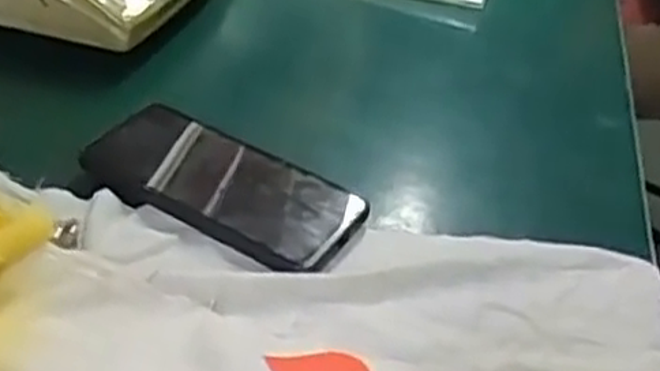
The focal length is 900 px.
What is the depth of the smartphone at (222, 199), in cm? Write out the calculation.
Edge pixels: (100, 135), (343, 246)
Real size across the line of sight ≈ 15.7 cm
Size in the image = √((343 - 100)² + (246 - 135)²) = 267 px
Depth = focal length × real size / size in the image = 900 × 15.7 / 267 = 52.9 cm
